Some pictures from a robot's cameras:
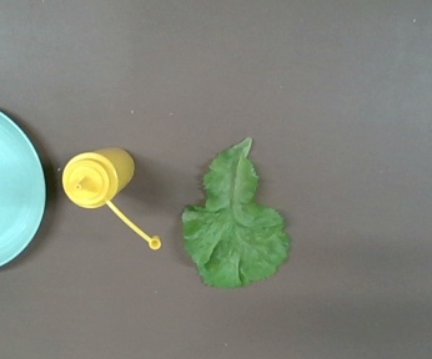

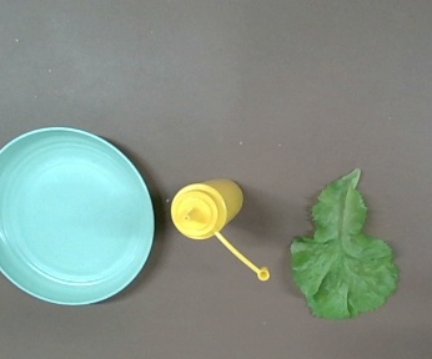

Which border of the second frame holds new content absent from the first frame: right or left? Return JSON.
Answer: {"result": "left"}
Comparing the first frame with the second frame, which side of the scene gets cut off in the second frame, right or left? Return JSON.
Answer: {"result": "right"}
